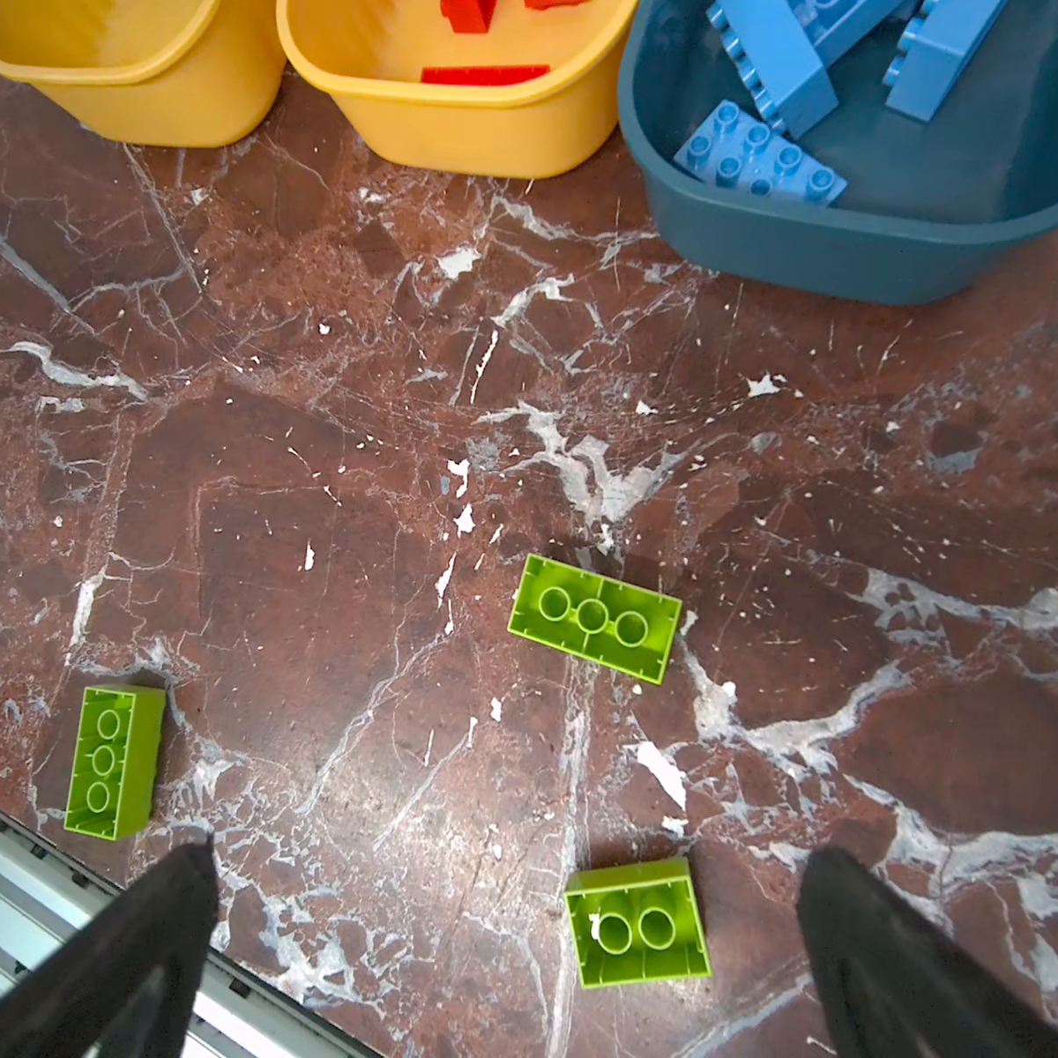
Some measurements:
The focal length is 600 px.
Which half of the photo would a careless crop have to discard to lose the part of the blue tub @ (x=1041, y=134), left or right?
right
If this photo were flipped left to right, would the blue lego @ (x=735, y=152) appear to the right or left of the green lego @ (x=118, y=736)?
left
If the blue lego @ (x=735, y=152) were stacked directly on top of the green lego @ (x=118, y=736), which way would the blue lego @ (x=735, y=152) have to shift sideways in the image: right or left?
left
